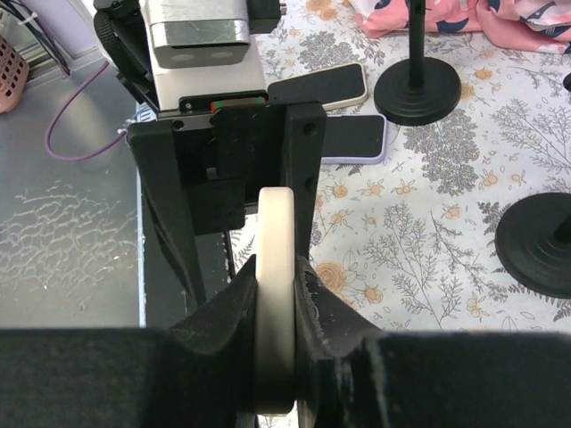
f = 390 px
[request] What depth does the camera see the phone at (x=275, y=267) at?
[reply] ~11.9 cm.
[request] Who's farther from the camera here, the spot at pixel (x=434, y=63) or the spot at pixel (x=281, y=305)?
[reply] The spot at pixel (x=434, y=63).
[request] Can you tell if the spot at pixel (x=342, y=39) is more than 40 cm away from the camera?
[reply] Yes.
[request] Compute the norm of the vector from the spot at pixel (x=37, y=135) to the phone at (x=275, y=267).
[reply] ~80.3 cm.
